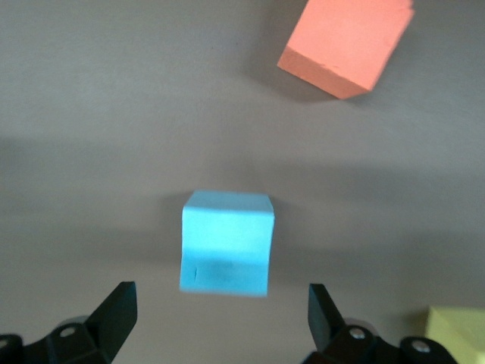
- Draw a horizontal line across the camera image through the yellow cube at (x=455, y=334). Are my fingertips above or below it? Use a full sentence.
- In the camera image, the fingertips are above the yellow cube at (x=455, y=334).
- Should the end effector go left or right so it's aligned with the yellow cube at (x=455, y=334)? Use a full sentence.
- With respect to the fingers, the yellow cube at (x=455, y=334) is located on the right.
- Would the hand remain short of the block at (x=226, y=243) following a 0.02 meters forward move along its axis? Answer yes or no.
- Yes
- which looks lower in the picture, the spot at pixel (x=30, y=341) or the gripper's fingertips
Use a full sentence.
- The spot at pixel (x=30, y=341) is lower in the picture.
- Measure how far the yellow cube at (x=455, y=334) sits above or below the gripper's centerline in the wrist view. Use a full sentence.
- The TCP, moving up or down in the tool frame to center on the yellow cube at (x=455, y=334), needs to go 0.077 meters down.
